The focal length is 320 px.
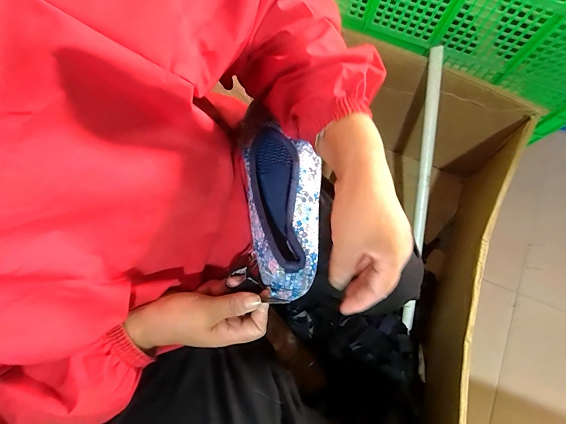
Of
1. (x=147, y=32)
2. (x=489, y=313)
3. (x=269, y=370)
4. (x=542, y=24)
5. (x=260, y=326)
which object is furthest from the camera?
(x=489, y=313)

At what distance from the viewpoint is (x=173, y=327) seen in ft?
1.020

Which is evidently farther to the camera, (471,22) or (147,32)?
(471,22)

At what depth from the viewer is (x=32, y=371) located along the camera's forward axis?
0.297 meters

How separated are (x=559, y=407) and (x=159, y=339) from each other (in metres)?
0.933

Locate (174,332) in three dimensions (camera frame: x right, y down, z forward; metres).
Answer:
(-0.105, 0.116, 0.312)

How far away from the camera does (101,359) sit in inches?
11.70

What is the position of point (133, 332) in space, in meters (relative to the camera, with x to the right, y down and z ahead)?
(-0.145, 0.117, 0.314)

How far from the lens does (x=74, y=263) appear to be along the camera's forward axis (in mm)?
253

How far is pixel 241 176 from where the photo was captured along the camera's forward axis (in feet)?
1.313

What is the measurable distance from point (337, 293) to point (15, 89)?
0.695m

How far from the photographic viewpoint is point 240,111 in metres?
0.497

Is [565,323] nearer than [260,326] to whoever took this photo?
No

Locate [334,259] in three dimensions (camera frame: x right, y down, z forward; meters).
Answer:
(0.047, 0.043, 0.292)

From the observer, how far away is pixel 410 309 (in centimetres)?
75.2

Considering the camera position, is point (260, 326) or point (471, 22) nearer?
point (260, 326)

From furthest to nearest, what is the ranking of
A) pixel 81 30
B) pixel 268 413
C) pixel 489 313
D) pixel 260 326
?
pixel 489 313
pixel 268 413
pixel 260 326
pixel 81 30

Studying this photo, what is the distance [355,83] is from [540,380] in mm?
892

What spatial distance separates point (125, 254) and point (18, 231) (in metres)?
0.106

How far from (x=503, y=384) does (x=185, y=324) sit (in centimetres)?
83.9

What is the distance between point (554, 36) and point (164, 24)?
672 millimetres

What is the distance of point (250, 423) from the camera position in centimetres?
36.6

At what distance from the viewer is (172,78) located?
0.221 meters
